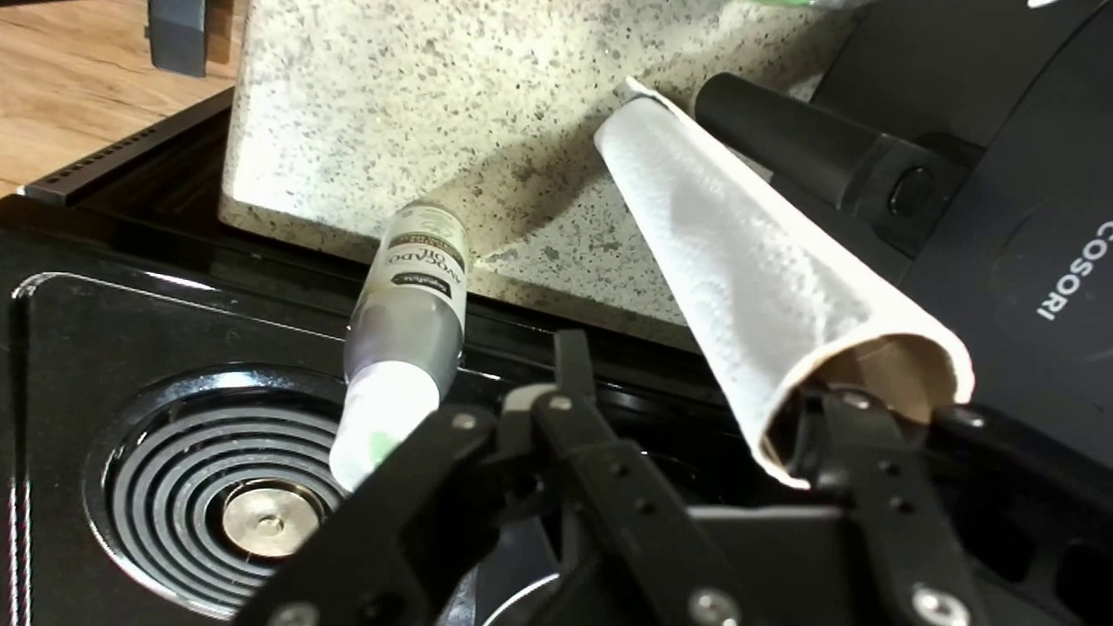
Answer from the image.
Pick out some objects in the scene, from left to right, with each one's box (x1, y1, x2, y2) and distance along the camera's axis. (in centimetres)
- black electric stove: [0, 95, 780, 626]; 37.2 cm
- black air fryer: [696, 0, 1113, 467]; 26.3 cm

